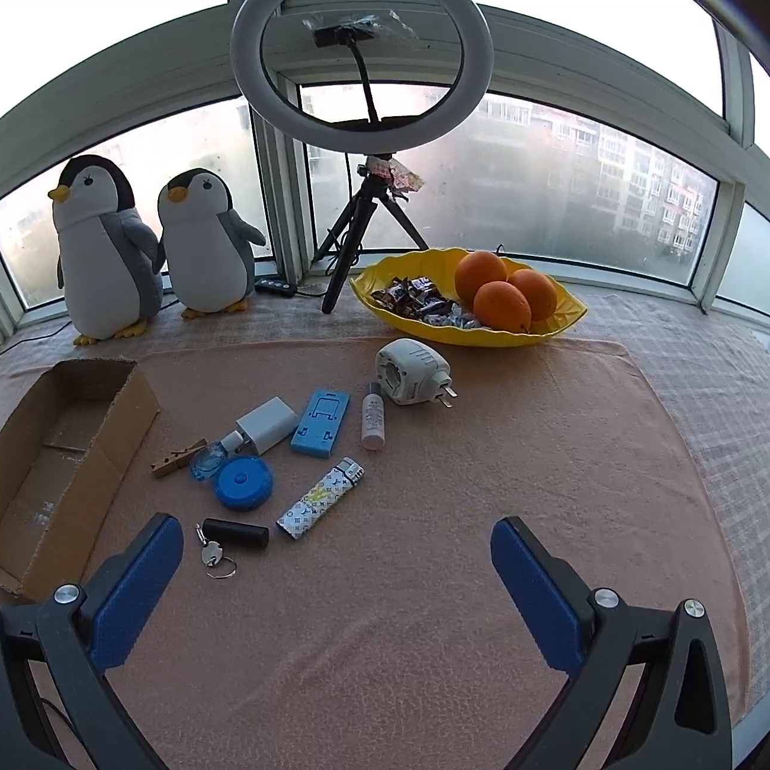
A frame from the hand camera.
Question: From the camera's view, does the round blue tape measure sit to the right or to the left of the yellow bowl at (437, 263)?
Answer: Left.

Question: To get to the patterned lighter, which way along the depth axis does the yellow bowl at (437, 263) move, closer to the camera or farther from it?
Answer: Closer.

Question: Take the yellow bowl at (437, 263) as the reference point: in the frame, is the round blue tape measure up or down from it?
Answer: Down.

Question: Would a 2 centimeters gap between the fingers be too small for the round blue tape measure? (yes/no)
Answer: Yes.

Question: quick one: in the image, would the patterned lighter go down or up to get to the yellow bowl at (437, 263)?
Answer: Up.

